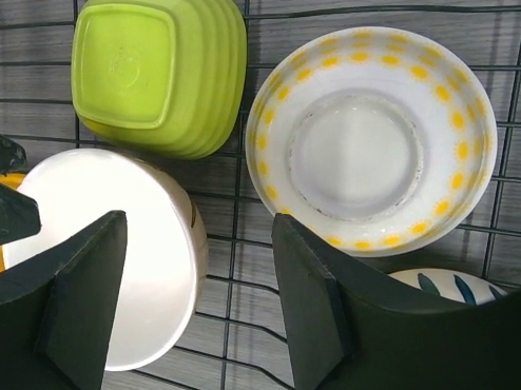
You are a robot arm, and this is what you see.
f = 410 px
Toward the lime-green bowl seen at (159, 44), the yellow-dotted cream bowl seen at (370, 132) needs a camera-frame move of 8.8 cm to the left, 4.6 cm up and 3.5 cm forward.
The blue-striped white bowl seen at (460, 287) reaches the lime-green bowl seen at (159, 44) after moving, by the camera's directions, 13.7 cm to the left, 11.4 cm up and 1.4 cm forward.
